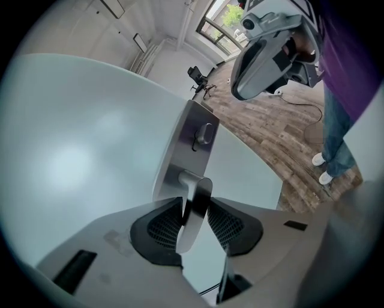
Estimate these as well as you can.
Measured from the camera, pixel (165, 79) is 3.3 m away.
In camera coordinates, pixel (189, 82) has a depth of 3.5 m.
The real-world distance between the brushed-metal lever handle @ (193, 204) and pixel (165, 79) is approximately 4.8 m.
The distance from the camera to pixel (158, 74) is 3.1 m.
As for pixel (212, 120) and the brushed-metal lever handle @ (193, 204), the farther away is pixel (212, 120).
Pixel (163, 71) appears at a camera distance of 3.0 m.
